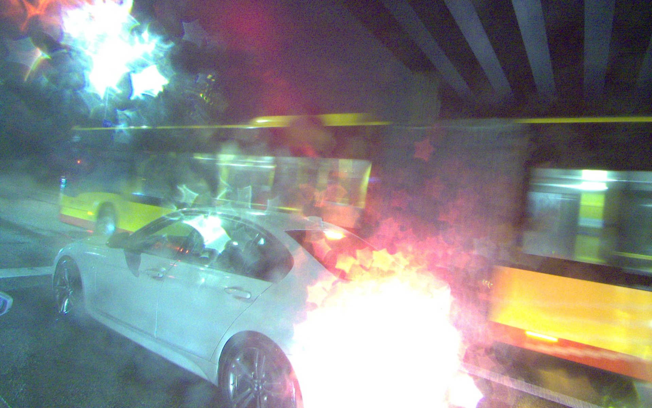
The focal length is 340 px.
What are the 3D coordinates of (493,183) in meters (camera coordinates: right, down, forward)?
(2.00, -0.35, 4.04)

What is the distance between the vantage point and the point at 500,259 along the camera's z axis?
3.94 metres

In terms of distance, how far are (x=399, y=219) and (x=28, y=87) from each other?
82111 millimetres

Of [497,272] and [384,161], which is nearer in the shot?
[497,272]

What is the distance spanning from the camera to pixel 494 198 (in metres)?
4.03

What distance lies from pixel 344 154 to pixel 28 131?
210 feet

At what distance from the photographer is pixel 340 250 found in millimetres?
3003

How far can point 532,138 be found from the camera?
3898mm

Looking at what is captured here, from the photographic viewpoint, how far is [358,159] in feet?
16.0

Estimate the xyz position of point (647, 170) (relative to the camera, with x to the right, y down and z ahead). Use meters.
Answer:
(3.20, -0.41, 3.35)

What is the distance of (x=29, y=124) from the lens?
178ft

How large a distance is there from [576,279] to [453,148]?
6.37ft

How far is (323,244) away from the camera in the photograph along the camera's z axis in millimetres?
2716

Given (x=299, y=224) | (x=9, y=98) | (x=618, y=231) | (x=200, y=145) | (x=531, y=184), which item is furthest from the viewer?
(x=9, y=98)

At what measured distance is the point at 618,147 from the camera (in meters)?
3.43

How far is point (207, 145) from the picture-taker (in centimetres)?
655

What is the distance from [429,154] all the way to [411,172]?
12.4 inches

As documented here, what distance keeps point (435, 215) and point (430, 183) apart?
1.37 feet

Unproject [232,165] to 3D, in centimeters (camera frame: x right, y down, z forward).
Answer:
(-218, -105, 768)

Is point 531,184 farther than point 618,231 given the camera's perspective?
No

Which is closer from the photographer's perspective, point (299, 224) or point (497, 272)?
point (299, 224)

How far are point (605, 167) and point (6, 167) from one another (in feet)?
205

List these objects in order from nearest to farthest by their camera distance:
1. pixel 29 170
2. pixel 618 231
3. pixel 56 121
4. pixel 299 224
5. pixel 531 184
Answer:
1. pixel 299 224
2. pixel 531 184
3. pixel 618 231
4. pixel 29 170
5. pixel 56 121
